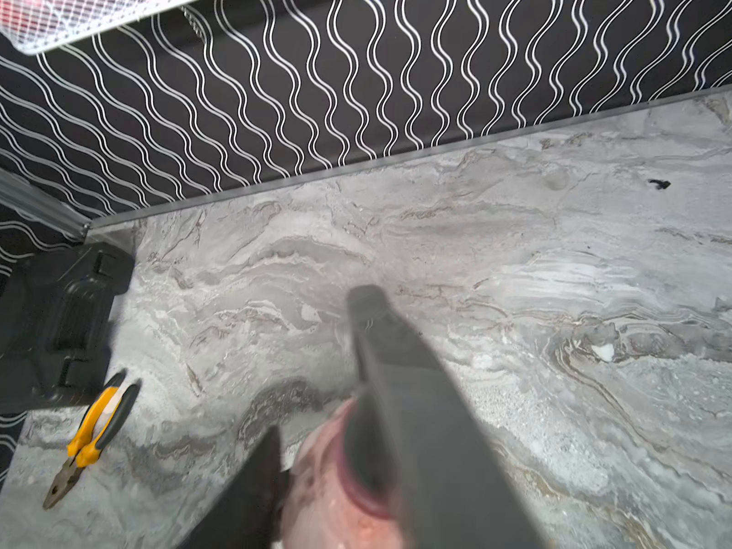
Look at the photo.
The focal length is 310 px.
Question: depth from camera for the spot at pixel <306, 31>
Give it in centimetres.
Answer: 37

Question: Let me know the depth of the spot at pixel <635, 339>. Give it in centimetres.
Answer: 35

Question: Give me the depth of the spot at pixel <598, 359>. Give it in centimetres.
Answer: 35

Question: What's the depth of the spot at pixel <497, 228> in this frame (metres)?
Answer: 0.43

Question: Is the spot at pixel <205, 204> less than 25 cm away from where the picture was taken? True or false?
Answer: false

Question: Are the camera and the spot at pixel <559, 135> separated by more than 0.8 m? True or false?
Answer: false

